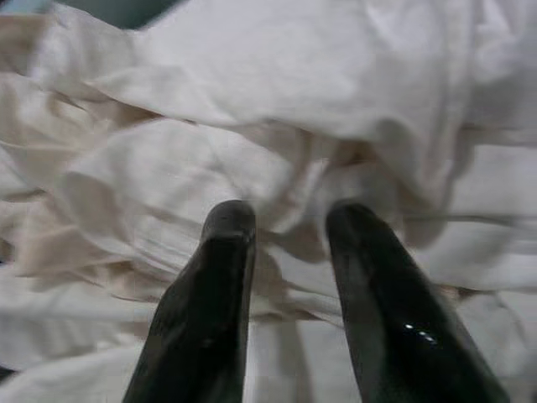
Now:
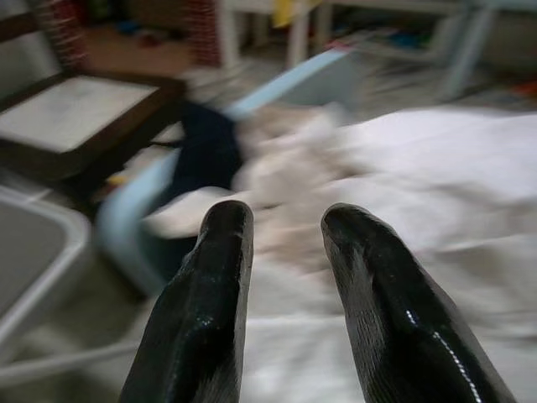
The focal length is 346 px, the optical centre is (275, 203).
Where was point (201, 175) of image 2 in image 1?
out of view
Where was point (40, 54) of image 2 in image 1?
out of view
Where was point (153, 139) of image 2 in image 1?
out of view
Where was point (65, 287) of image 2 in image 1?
out of view
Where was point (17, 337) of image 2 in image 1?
out of view
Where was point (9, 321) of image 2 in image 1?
out of view
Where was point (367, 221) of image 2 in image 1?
on the gripper
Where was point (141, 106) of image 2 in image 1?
out of view
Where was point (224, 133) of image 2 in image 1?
out of view
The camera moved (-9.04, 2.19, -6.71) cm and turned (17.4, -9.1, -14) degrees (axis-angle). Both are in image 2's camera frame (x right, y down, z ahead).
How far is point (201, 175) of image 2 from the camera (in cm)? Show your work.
In image 1: out of view, so can't triangulate
Estimated depth ≈ 24.6 cm
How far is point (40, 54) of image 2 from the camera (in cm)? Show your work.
In image 1: out of view, so can't triangulate
Estimated depth ≈ 100.1 cm
